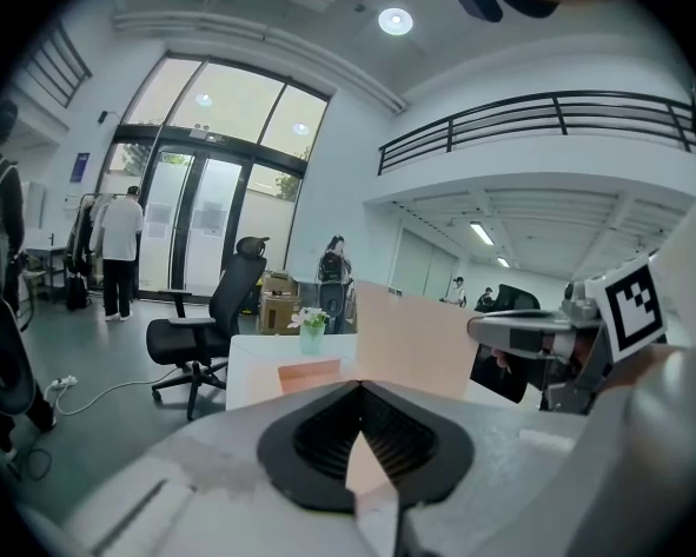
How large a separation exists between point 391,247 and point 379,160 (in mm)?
1803

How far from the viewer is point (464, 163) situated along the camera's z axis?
65.48 inches

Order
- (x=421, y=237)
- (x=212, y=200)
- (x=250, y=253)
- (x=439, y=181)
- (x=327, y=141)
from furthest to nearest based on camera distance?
(x=421, y=237)
(x=327, y=141)
(x=212, y=200)
(x=439, y=181)
(x=250, y=253)

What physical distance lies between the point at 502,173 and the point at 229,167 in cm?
354.4

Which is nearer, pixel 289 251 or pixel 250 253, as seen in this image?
pixel 250 253

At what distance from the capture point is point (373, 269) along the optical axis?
358.3 centimetres

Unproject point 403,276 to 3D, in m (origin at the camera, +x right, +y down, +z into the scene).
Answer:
(1.312, -0.063, 4.096)

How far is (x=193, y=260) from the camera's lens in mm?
2213

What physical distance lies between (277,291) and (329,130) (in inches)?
113.66

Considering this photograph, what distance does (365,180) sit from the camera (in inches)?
123.34

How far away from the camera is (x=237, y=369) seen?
1.182 ft

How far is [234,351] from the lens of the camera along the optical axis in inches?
16.83

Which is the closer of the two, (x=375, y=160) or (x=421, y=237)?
(x=375, y=160)

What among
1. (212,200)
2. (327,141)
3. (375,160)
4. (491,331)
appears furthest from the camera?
(375,160)

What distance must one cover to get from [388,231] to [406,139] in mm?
1778

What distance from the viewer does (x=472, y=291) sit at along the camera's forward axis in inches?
195.73

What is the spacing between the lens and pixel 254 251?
108.4 cm

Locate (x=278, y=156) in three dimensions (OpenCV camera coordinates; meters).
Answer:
(-1.123, -1.988, 2.492)

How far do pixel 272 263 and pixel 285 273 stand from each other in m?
0.520

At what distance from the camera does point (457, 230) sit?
3.809m

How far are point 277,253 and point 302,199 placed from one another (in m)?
0.972

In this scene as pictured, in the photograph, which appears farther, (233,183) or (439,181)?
(233,183)

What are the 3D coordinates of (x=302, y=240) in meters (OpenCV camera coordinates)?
(-0.751, -0.621, 2.851)
